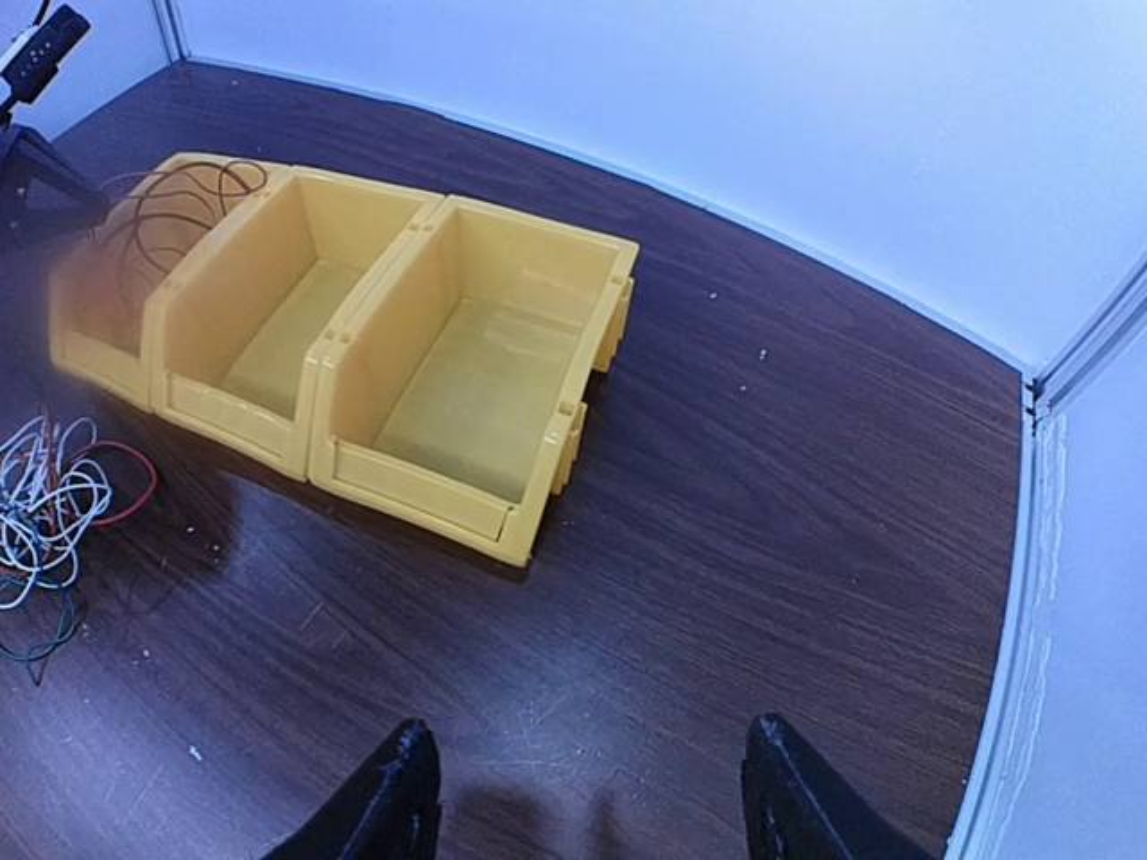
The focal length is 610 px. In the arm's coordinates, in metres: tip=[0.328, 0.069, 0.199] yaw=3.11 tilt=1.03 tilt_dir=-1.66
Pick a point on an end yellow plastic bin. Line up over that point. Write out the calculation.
End yellow plastic bin: pixel (456, 375)
Spot straight below the gripper: (549, 782)
Gap right in the image ~ -0.061 m
Gap up in the image ~ 0.224 m
Image right, in the arm's axes = (cos(yaw), sin(yaw)) = (cos(3.11), sin(3.11)) = (-1.000, 0.032)
Image up, in the arm's axes = (-sin(yaw), cos(yaw)) = (-0.032, -1.000)
Move = gap right * image right + gap up * image up = -0.061 * (-1.000, 0.032) + 0.224 * (-0.032, -1.000) = (0.054, -0.226) m
Goal = tip + move = (0.328, 0.069) + (0.054, -0.226) = (0.382, -0.157) m
Length of the move = sqrt(0.054**2 + (-0.226)**2) = 0.232 m
Lined up before the move (within 0.02 m)? 0.232 >= 0.02, so no
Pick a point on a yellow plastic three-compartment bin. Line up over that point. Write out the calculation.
Yellow plastic three-compartment bin: pixel (388, 341)
Spot straight below the gripper: (549, 782)
Gap right in the image ~ -0.093 m
Gap up in the image ~ 0.205 m
Image right, in the arm's axes = (cos(yaw), sin(yaw)) = (cos(3.11), sin(3.11)) = (-1.000, 0.032)
Image up, in the arm's axes = (-sin(yaw), cos(yaw)) = (-0.032, -1.000)
Move = gap right * image right + gap up * image up = -0.093 * (-1.000, 0.032) + 0.205 * (-0.032, -1.000) = (0.086, -0.208) m
Goal = tip + move = (0.328, 0.069) + (0.086, -0.208) = (0.414, -0.139) m
Length of the move = sqrt(0.086**2 + (-0.208)**2) = 0.225 m
Lined up before the move (within 0.02 m)? 0.225 >= 0.02, so no
